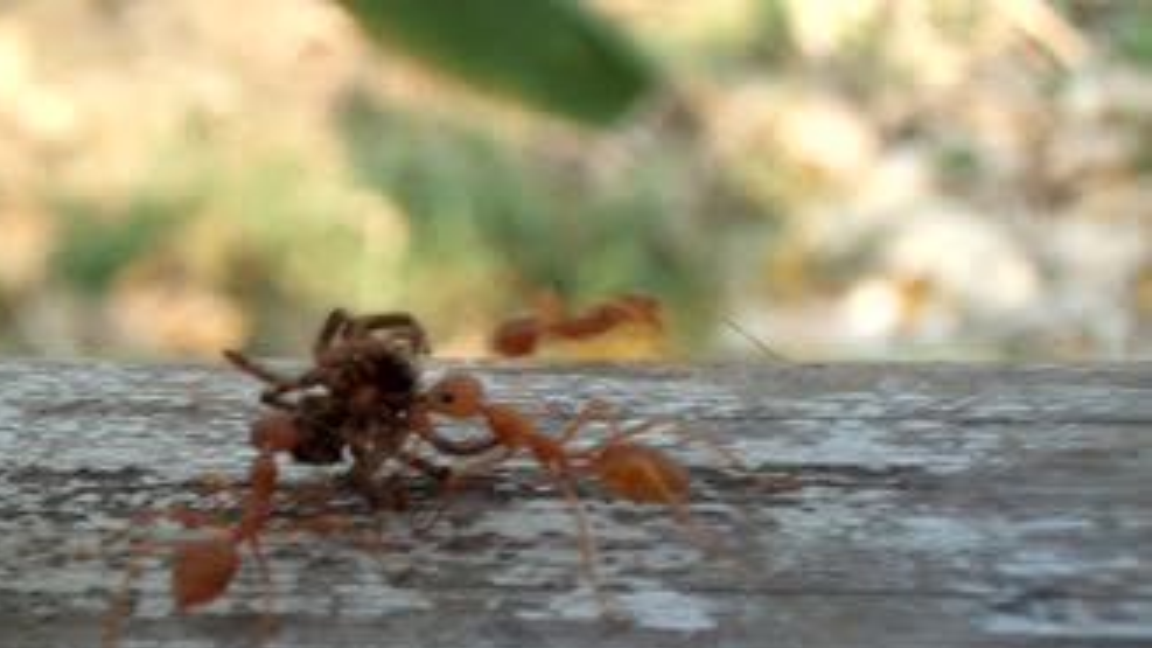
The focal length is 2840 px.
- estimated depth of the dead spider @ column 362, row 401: 9.3 cm.
